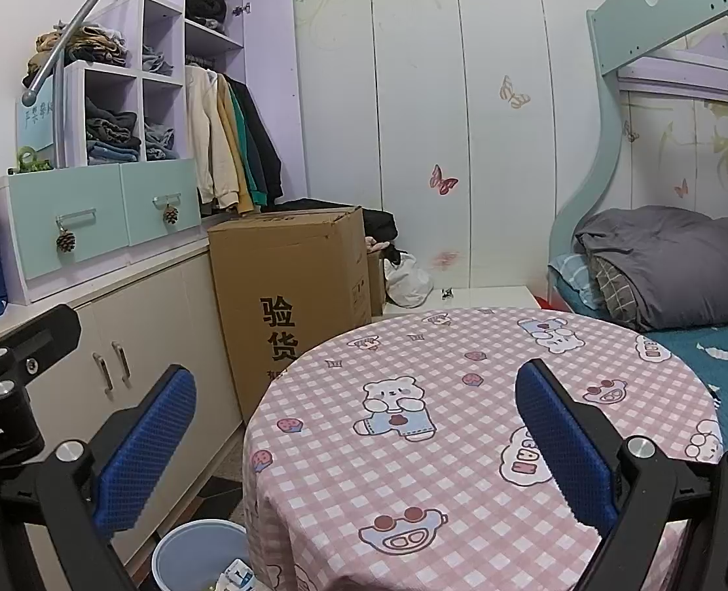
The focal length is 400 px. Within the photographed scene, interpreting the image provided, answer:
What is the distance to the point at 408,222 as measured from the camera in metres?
1.78

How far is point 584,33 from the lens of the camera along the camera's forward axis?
1.34 metres

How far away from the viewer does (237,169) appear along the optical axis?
1347 mm

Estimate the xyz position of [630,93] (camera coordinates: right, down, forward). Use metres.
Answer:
(1.229, -0.878, 1.373)

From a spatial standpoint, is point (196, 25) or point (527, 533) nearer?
point (527, 533)

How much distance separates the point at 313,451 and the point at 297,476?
0.04m

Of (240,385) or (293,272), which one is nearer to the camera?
(293,272)

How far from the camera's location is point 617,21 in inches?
41.37

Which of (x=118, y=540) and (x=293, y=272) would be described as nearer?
(x=118, y=540)

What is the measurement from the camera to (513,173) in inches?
64.10

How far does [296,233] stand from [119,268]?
1.724 feet

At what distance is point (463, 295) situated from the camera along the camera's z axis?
172.7cm

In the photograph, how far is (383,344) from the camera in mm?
620

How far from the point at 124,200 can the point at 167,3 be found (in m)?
0.76

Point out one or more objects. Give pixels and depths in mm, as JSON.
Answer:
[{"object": "table", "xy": [419, 372], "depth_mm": 528}]

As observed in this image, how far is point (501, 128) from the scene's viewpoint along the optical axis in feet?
5.17

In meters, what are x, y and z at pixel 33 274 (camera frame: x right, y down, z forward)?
(-0.744, -0.022, 0.687)

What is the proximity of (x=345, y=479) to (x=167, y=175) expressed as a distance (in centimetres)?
112.9
